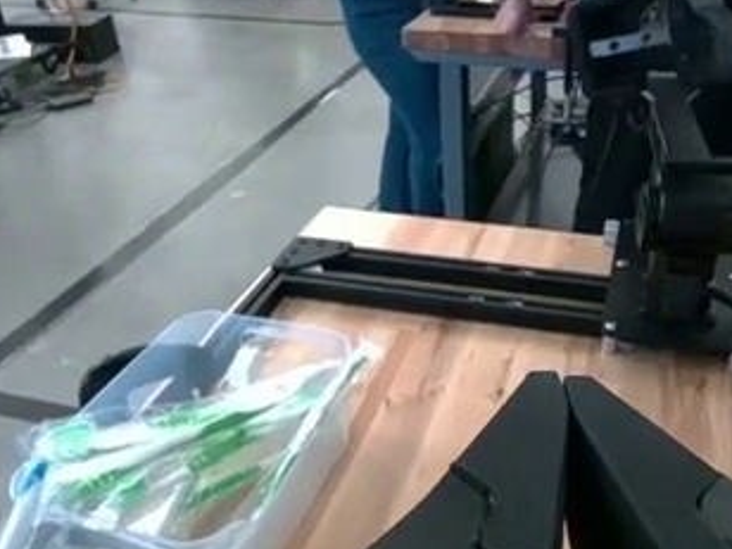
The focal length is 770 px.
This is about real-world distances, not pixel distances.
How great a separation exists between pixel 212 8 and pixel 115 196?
2807 mm

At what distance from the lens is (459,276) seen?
0.76 m

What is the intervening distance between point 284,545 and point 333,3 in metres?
5.31

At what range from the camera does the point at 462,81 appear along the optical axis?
5.776 feet

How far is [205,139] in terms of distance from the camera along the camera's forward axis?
143.12 inches

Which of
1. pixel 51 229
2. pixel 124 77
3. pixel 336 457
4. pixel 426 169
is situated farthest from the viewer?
pixel 124 77

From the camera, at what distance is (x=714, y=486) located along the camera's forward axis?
6.7 cm

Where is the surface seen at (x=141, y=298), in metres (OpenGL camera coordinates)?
(-0.676, -0.075, -2.509)

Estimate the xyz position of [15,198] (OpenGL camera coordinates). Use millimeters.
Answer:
(-1339, 293, -3243)

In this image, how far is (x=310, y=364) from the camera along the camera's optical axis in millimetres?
563

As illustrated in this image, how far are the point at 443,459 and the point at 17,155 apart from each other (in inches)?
136.36

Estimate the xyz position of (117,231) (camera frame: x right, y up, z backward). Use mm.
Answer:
(-863, 150, -2910)

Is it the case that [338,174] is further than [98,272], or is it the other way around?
[338,174]

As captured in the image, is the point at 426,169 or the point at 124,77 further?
the point at 124,77

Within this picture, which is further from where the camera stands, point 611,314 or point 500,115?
point 500,115

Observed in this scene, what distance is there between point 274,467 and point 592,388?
0.44 metres

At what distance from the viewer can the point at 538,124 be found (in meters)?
2.79

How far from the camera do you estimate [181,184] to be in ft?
10.60

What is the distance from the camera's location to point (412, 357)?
26.43 inches

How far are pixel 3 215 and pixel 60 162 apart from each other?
0.47 metres

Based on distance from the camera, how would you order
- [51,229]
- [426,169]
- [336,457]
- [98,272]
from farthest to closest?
[51,229] → [98,272] → [426,169] → [336,457]

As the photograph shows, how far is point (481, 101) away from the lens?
1.93m

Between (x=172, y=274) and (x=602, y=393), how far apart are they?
2.61 m
